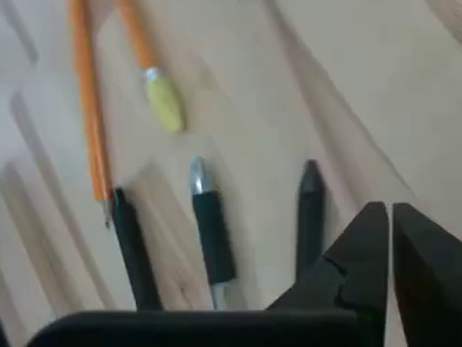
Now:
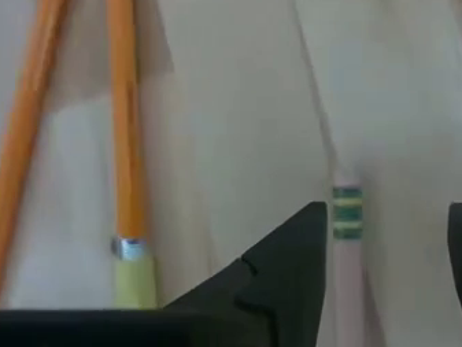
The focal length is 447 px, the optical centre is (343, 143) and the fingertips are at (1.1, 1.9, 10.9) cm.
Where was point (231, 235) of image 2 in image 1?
[205, 45]
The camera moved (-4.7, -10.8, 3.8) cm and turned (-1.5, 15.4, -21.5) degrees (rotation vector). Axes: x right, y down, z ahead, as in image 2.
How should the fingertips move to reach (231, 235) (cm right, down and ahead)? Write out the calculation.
In image 1: (205, 45)
Lens distortion: small
Without the rotation = (205, 45) rotated by (1.5, -15.4, 21.5) degrees = (116, -53)
Shift in y = -53 - 235 = -288 px
Pixels from centre = -53 - 143 = -196 px
Depth = (focal length * move down - pixels from centre * move ahead) / shift = (447 * (-10.8) - (-196) * 3.8) / (-288) = (-4827.6 - (-744.8)) / (-288) = -4082.8 / (-288) = 14.2 cm
Right of the camera = (x - centre x) * depth / focal length = (231 - 343) * 14.2 / 447 = -3.6 cm
Down from the camera = (y - centre y) * depth / focal length = (235 - 143) * 14.2 / 447 = 2.9 cm
From the fingertips = (right, down, depth) - fingertips = (-3.6, 2.9, 14.2) - (1.1, 1.9, 10.9) = (-4.7, 1.0, 3.3) cm
Between the fingers? no
